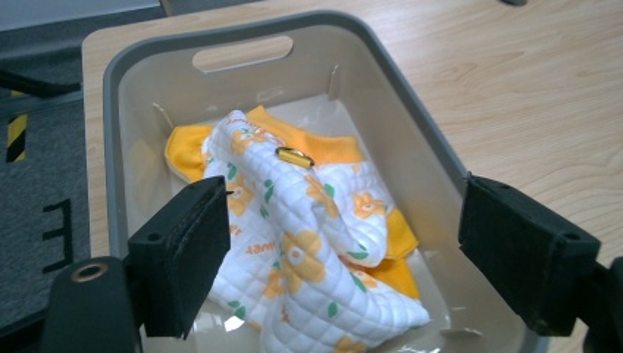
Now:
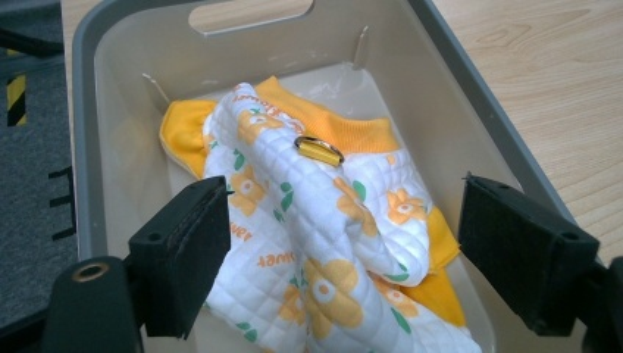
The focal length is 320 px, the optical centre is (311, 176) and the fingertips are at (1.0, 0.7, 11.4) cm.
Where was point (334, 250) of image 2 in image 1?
[303, 224]
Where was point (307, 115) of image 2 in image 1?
[288, 134]
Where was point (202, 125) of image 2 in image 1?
[200, 145]
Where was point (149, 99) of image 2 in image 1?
[157, 124]
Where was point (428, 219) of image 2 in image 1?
[387, 216]
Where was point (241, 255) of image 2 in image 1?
[233, 246]
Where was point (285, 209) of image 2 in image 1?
[268, 200]
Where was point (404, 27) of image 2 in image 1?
[364, 64]
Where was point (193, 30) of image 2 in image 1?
[195, 68]
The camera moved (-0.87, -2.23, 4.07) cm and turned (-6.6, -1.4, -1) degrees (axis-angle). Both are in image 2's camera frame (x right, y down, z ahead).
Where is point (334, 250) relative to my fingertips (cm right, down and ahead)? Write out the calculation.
Same point in image 1: (303, 224)
Lens distortion: small
Corrected for the turn = (303, 224) rotated by (6.6, 1.4, 1) degrees = (310, 187)
Shift in y = 187 - 250 = -63 px
Pixels from centre = 187 - 176 = 11 px
Depth = (focal length * move down - pixels from centre * move ahead) / shift = (320 * (-2.23) - 11 * 4.07) / (-63) = (-713.6 - 44.77) / (-63) = -758.37 / (-63) = 12.0 cm
Right of the camera = (x - centre x) * depth / focal length = (334 - 311) * 12.0 / 320 = 0.9 cm
Down from the camera = (y - centre y) * depth / focal length = (250 - 176) * 12.0 / 320 = 2.8 cm
From the fingertips = (right, down, depth) - fingertips = (0.9, 2.8, 12.0) - (1.0, 0.7, 11.4) = (-0.1, 2.1, 0.6) cm
Is that point where the fingertips would close? no
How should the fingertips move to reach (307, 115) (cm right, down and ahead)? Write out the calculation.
Same point in image 1: (288, 134)
Lens distortion: small
Corrected for the turn = (288, 134) rotated by (6.6, 1.4, 1) degrees = (297, 96)
Shift in y = 96 - 115 = -19 px
Pixels from centre = 96 - 176 = -80 px
Depth = (focal length * move down - pixels from centre * move ahead) / shift = (320 * (-2.23) - (-80) * 4.07) / (-19) = (-713.6 - (-325.6)) / (-19) = -388 / (-19) = 20.4 cm
Right of the camera = (x - centre x) * depth / focal length = (307 - 311) * 20.4 / 320 = -0.3 cm
Down from the camera = (y - centre y) * depth / focal length = (115 - 176) * 20.4 / 320 = -3.9 cm
From the fingertips = (right, down, depth) - fingertips = (-0.3, -3.9, 20.4) - (1.0, 0.7, 11.4) = (-1.3, -4.6, 9.0) cm
Is that point where the fingertips would close? no
